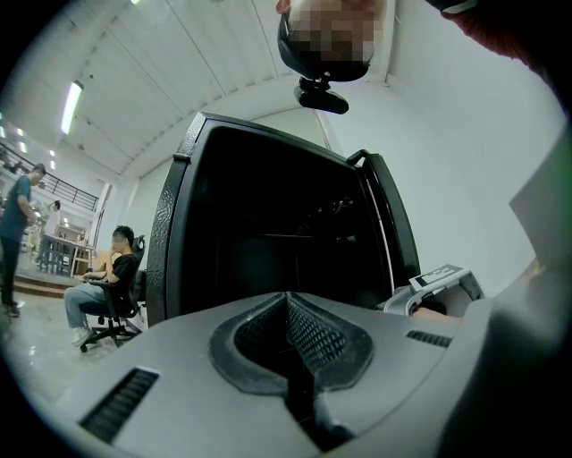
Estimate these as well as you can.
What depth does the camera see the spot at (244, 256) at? Looks like 419 mm.
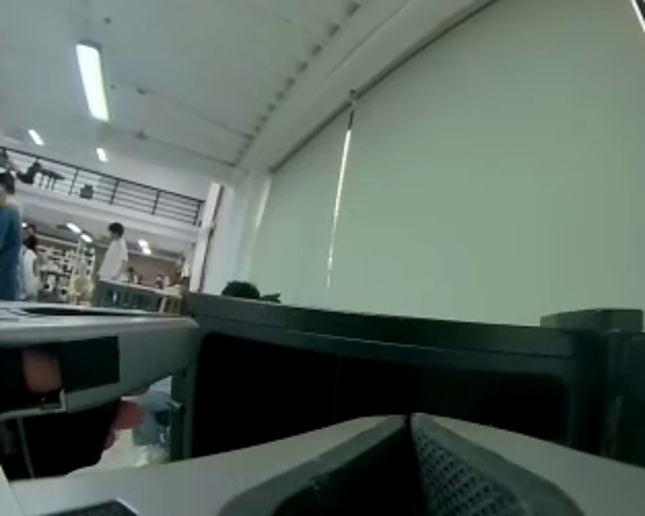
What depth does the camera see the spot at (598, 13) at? Looks like 668 mm.
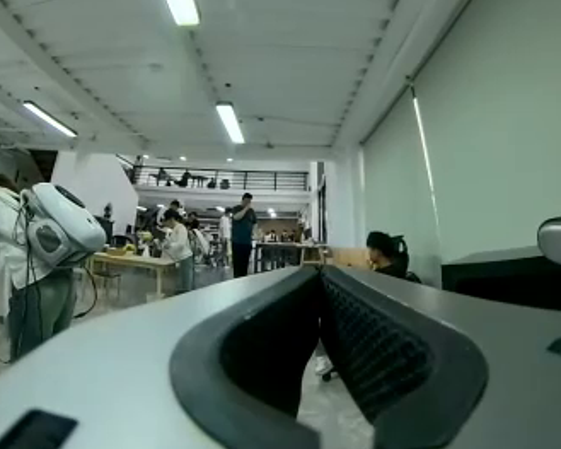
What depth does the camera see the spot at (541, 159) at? Looks like 908 mm.
